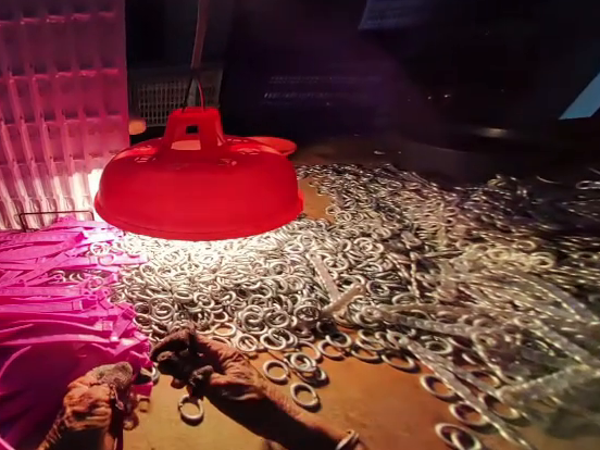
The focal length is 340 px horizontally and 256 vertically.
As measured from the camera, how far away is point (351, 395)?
1.562 ft

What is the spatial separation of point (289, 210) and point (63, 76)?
0.400m

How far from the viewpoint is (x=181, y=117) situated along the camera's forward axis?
390 mm

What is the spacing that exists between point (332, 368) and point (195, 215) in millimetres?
305

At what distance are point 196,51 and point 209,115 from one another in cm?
8.9

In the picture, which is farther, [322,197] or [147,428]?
[322,197]

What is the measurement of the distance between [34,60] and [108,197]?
293 millimetres

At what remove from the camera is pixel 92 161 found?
0.508m

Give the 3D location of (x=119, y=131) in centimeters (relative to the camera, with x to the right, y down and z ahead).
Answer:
(-26.0, -21.0, 51.0)

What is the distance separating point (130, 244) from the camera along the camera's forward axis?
548 millimetres

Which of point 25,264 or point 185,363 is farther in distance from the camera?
point 25,264

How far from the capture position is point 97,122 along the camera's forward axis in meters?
0.477

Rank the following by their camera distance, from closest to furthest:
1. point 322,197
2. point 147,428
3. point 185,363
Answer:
point 185,363 < point 147,428 < point 322,197

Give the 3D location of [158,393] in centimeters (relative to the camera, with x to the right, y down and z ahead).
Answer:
(-14.0, 26.1, 37.8)

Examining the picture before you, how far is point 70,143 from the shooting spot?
466mm

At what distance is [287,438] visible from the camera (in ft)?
0.985

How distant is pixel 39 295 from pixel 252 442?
1.039ft

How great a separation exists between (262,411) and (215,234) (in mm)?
208

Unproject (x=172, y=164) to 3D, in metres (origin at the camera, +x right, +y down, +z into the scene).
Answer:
(-0.124, -0.093, 0.378)

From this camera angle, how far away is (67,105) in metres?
0.428

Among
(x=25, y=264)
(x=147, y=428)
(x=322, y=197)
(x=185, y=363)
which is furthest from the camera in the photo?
(x=322, y=197)

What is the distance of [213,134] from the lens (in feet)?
1.336

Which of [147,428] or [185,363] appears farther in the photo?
[147,428]
